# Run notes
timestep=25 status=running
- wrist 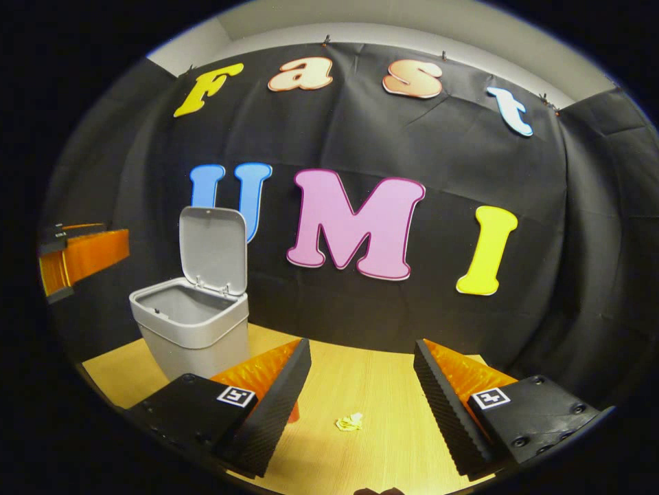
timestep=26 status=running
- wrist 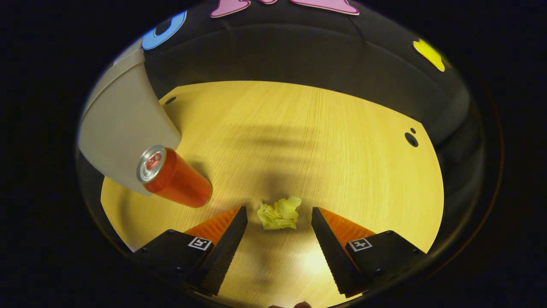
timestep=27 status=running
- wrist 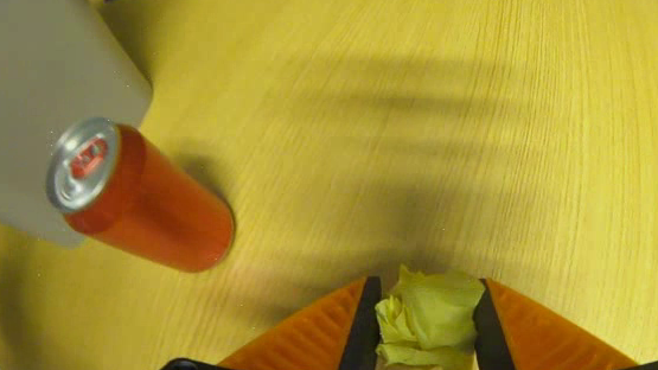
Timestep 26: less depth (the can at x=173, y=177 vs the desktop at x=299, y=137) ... The can.
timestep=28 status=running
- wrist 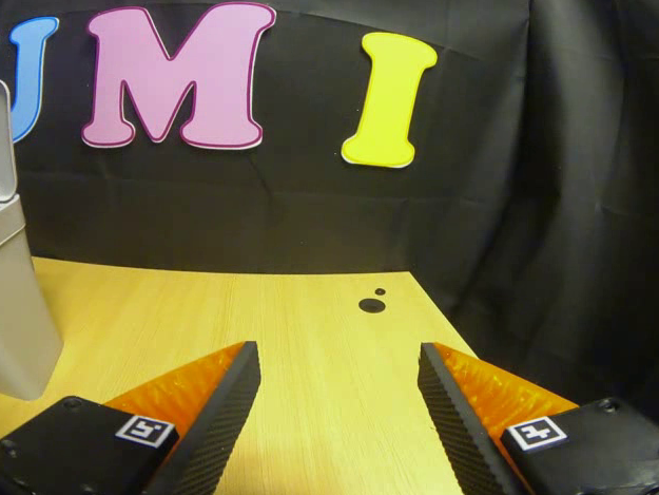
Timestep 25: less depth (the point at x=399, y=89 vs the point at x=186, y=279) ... The point at x=186, y=279.
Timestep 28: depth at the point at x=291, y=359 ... 18.1 inches.
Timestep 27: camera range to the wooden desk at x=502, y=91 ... 8.5 inches.
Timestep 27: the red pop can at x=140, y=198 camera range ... 5.5 inches.
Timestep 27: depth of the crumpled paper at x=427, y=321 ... 5.0 inches.
